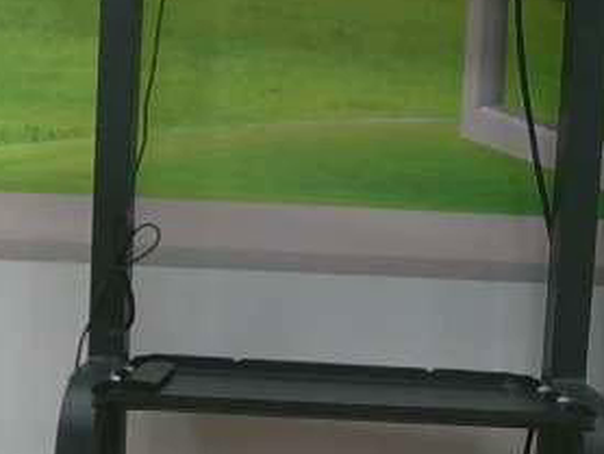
[INFO] measured depth of point (318, 305): 42.6 inches
[INFO] direct distance point (489, 272)–point (268, 79): 14.7 inches
[INFO] point (320, 31) depth: 42.7 inches
[INFO] point (53, 118) distance from point (309, 350): 17.1 inches
